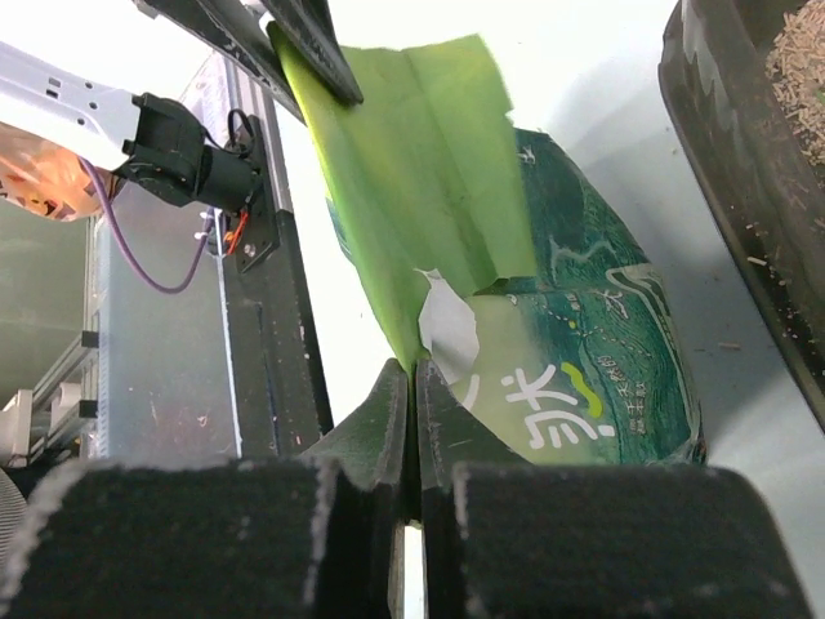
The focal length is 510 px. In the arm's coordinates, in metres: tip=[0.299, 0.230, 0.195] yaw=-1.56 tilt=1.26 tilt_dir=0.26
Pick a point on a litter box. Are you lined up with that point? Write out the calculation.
Litter box: at (752, 168)
Going straight down, the gripper lands at: (613, 411)
Offset right in the picture ~ 0.090 m
Offset up in the picture ~ 0.075 m
Picture right, in the arm's axes = (cos(yaw), sin(yaw)) = (cos(-1.56), sin(-1.56)) = (0.011, -1.000)
Picture up, in the arm's axes = (-sin(yaw), cos(yaw)) = (1.000, 0.011)
Move = offset right * picture right + offset up * picture up = 0.090 * (0.011, -1.000) + 0.075 * (1.000, 0.011) = (0.076, -0.089) m
Target = tip + move = (0.299, 0.230) + (0.076, -0.089) = (0.375, 0.141) m
Distance to move = sqrt(0.076**2 + (-0.089)**2) = 0.117 m
Lined up (within 0.02 m)? 0.117 >= 0.02, so no
